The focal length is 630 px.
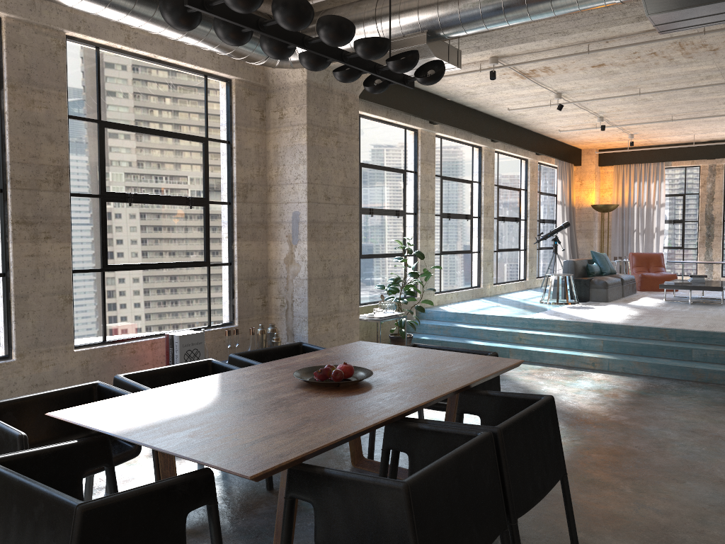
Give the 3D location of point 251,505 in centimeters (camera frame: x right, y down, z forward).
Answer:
(-64, 134, 362)

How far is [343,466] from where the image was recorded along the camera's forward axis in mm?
4226

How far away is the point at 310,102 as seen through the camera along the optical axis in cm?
648

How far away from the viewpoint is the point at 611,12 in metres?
4.99

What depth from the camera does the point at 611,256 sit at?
49.9ft

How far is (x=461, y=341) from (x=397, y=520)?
6.37m

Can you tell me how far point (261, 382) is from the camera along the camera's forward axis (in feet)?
11.2

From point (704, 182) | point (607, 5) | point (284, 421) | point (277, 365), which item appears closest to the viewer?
point (284, 421)

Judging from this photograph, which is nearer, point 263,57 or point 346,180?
point 263,57

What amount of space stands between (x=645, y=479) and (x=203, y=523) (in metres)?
2.73

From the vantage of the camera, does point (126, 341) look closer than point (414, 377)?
No

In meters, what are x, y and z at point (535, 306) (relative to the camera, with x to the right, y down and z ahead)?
(2.71, 0.54, 9.84)

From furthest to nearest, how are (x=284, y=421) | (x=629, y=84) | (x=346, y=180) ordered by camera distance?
(x=629, y=84), (x=346, y=180), (x=284, y=421)

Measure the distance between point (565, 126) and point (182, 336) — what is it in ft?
30.5

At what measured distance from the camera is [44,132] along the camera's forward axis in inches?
190

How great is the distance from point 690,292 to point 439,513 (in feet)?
30.1

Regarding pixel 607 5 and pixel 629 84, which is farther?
pixel 629 84

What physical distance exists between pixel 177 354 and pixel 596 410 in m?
3.70

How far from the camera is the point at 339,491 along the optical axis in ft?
7.24

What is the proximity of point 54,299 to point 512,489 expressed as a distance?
3884 mm

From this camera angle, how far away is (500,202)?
39.6 feet

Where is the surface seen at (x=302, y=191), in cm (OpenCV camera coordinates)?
(-62, -84, 653)

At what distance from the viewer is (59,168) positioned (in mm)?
4940
